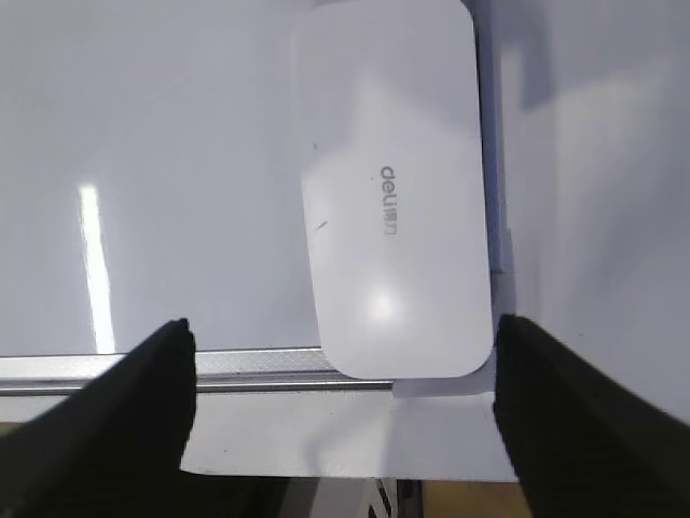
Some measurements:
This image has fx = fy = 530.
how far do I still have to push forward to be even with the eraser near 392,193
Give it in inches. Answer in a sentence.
To be level with the eraser near 392,193, the gripper must still advance 2.7 inches.
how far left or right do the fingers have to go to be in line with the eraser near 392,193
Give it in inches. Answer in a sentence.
Lining my fingers up with the eraser near 392,193 takes a sideways move of 0.7 inches to the right.
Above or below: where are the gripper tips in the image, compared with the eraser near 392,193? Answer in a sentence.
In the image, the gripper tips are below the eraser near 392,193.
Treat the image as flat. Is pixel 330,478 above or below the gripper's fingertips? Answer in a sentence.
Pixel 330,478 appears below the gripper's fingertips in the image.
